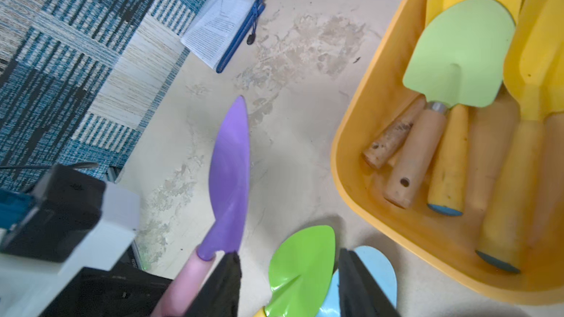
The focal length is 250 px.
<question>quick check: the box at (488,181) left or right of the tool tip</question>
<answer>right</answer>
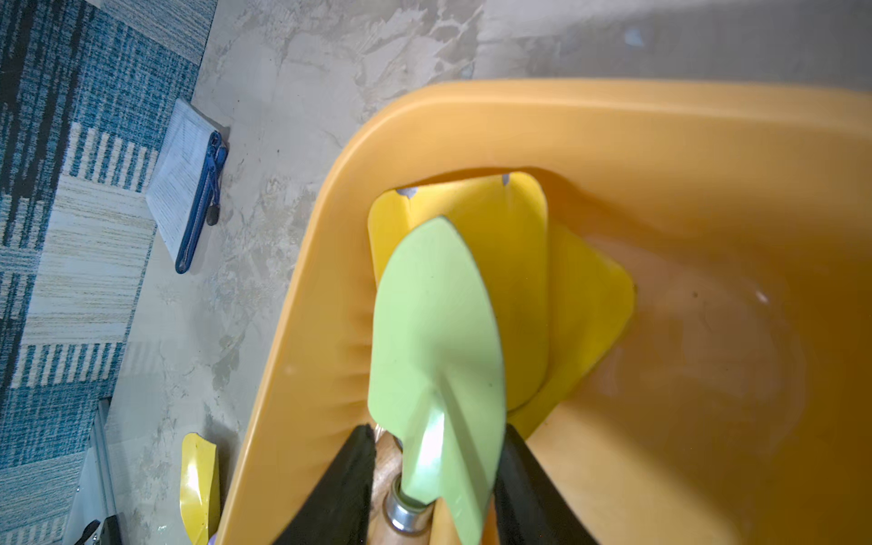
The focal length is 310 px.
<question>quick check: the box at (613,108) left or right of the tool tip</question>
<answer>right</answer>
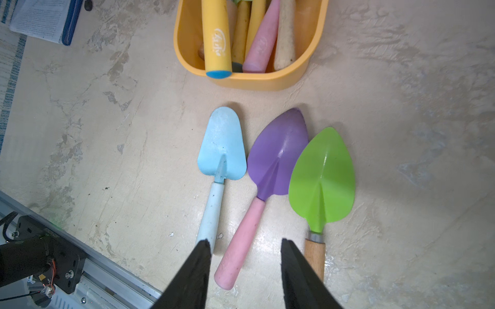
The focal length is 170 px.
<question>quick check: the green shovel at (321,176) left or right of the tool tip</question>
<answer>right</answer>
